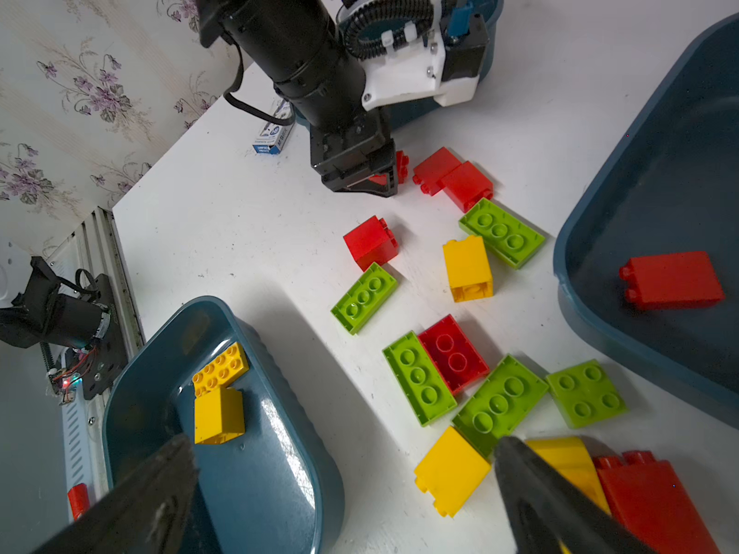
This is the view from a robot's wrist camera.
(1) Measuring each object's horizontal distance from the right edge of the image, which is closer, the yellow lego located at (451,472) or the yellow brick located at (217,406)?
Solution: The yellow lego.
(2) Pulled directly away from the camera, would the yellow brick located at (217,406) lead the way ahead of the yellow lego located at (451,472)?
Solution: Yes.
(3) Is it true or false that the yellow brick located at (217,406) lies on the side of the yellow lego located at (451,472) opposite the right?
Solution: True.
